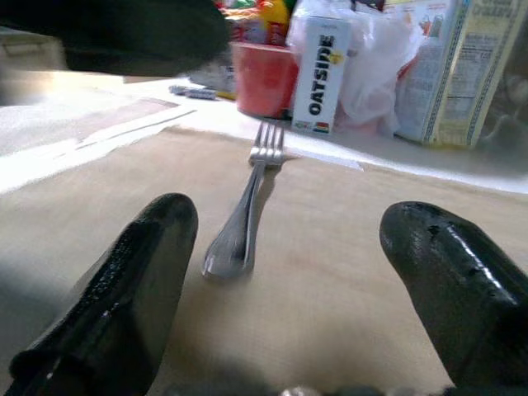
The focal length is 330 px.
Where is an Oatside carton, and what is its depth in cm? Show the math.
Pixel: (327, 36)
Edge pixels: (312, 131), (330, 18)
Span in pixels = sqrt((330 - 312)^2 + (131 - 18)^2) = 114 px
Physical span ≈ 11.5 cm
Depth = focal length * physical span / span in pixels = 330 * 11.5 / 114 = 33.3 cm
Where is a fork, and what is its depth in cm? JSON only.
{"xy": [229, 256], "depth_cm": 14.5}
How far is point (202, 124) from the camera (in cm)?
35.8
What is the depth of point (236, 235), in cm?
16.0
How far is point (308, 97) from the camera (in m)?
0.368
